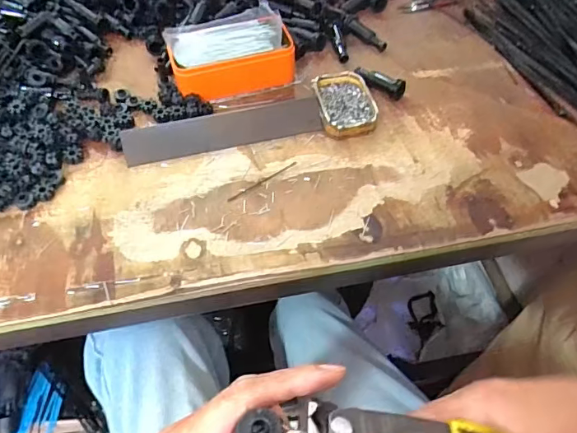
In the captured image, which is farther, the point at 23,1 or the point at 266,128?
the point at 23,1

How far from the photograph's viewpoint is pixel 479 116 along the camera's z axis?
53.1cm

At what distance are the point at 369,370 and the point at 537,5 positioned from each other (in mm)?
538

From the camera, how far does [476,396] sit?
0.226 metres

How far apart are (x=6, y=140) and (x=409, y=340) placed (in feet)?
3.494

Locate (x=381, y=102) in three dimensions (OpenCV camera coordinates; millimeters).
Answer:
(111, -136, 548)

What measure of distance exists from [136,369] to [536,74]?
577mm

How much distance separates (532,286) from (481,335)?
18.7 cm

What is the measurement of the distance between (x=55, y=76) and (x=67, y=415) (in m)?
0.643

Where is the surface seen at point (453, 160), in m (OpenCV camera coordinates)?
(0.180, -0.060, 0.497)

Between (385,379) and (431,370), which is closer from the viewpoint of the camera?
(385,379)

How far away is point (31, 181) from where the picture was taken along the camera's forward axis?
46.9cm

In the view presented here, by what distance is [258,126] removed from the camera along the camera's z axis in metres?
0.525

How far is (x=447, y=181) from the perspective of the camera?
1.577ft

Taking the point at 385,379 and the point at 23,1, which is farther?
the point at 23,1

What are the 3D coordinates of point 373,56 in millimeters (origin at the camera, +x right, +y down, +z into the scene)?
(111, -210, 602)

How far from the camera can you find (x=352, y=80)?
551mm

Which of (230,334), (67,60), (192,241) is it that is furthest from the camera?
(230,334)

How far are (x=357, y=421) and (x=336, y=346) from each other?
406mm

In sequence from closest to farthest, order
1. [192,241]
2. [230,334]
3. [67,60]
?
[192,241] < [67,60] < [230,334]

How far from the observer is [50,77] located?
0.557 m

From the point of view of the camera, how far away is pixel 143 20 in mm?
631

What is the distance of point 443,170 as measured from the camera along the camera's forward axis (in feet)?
1.604
